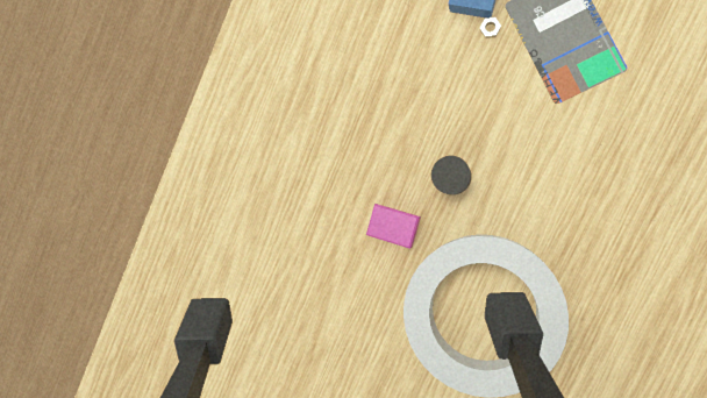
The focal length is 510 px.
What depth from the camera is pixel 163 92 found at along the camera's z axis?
4.077 ft

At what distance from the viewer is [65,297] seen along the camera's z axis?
1.311 meters

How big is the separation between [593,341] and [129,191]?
1.163 m

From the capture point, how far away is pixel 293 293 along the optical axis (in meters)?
0.424

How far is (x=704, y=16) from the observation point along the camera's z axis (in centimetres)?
34.9

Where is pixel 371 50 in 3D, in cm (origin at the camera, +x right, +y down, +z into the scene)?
(1.5, -11.9, 40.9)

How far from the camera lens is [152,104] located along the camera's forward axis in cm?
125.0

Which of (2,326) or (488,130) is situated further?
(2,326)

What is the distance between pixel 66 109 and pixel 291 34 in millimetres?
1127

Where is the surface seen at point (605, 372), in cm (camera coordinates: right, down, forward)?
(17.9, 12.4, 36.2)

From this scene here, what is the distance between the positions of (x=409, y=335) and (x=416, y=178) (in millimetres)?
119

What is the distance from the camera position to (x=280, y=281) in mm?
427

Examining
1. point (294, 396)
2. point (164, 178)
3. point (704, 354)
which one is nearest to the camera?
point (704, 354)

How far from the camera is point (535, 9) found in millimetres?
376

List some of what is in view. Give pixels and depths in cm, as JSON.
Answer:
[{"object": "card", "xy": [565, 40], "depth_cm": 37.1}, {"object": "nut", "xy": [487, 22], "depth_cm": 38.1}, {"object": "block", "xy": [393, 226], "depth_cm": 38.9}, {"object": "cylinder", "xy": [451, 175], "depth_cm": 36.8}]

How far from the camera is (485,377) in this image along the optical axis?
36.0 cm

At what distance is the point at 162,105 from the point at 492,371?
1.106 meters

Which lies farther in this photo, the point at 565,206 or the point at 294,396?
the point at 294,396
